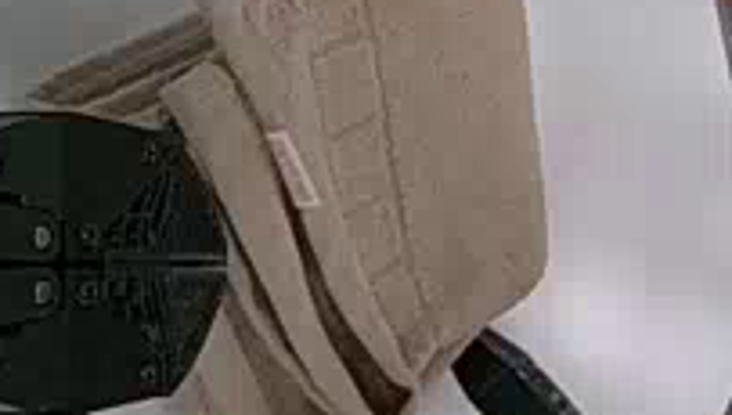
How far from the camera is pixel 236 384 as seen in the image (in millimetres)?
281

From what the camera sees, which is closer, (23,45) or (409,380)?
(23,45)

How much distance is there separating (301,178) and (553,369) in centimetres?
29.3

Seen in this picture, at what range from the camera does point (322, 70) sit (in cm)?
26.8

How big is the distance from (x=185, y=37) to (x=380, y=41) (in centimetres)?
6.6

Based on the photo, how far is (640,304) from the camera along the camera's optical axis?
57.2 centimetres

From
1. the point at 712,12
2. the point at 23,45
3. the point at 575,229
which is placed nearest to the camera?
the point at 23,45

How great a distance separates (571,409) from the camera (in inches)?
14.72

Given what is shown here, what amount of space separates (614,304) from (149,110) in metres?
0.388

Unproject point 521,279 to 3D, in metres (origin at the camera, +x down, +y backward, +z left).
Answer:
(0.035, -0.368, -0.075)

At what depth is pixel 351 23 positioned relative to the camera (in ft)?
0.893

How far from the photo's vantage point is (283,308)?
268 mm

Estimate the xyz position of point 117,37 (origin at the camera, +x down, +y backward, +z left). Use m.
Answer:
(-0.051, -0.253, 0.073)

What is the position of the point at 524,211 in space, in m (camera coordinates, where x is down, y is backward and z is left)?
(0.002, -0.359, -0.074)

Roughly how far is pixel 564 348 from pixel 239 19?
341mm

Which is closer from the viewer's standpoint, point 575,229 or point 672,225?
point 575,229

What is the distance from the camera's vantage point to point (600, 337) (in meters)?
0.535

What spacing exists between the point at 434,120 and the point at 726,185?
1.475ft

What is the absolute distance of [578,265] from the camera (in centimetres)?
49.0

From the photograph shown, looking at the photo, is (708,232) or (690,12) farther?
(708,232)

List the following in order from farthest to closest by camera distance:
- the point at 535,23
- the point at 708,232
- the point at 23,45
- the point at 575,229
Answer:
the point at 708,232 → the point at 575,229 → the point at 535,23 → the point at 23,45

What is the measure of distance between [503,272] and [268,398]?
125 mm

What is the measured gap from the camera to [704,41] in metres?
0.556
